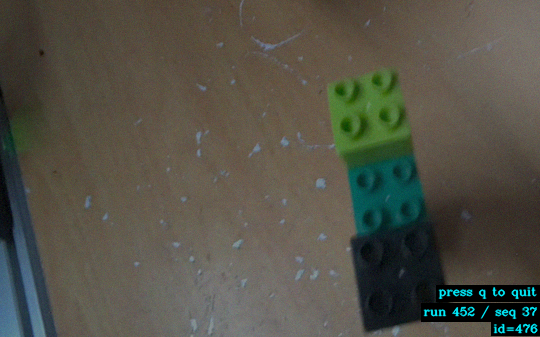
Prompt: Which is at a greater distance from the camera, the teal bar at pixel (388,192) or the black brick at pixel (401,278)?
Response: the teal bar

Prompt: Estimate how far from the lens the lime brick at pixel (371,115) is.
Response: 16.1 cm

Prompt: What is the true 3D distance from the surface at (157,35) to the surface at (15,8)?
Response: 21.6 cm

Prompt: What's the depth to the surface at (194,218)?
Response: 36.3 cm

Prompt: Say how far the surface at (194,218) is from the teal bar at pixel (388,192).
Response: 23.3 cm

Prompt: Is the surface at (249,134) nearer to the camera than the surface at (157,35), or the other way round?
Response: the surface at (249,134)

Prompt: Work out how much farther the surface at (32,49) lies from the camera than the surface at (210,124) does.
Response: 13.2 cm

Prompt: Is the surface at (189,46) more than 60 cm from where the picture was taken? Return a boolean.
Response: false

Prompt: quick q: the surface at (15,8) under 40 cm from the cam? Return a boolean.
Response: false

